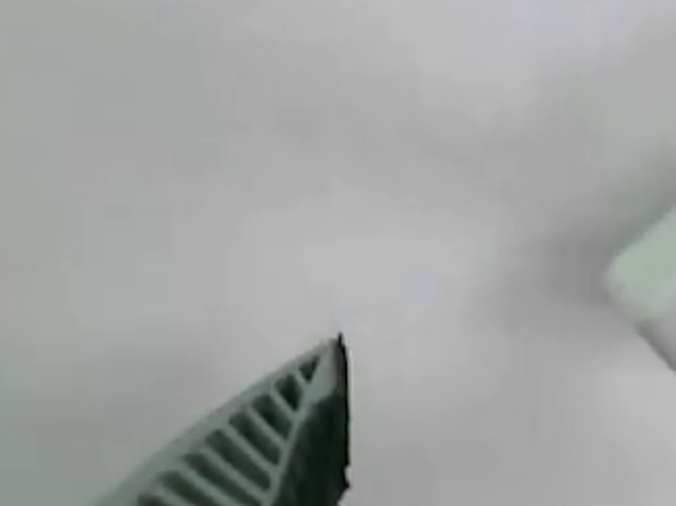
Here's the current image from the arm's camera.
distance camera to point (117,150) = 6in.
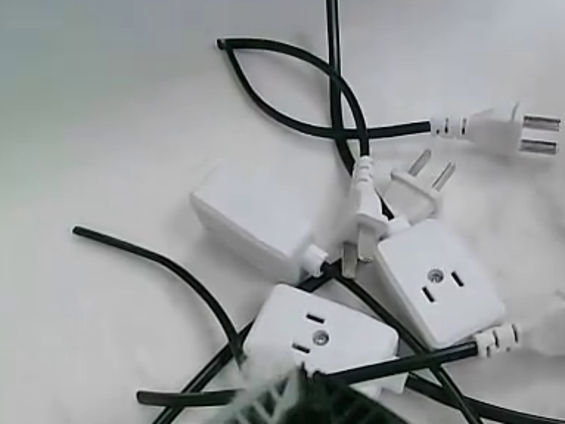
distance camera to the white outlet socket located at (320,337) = 8in.
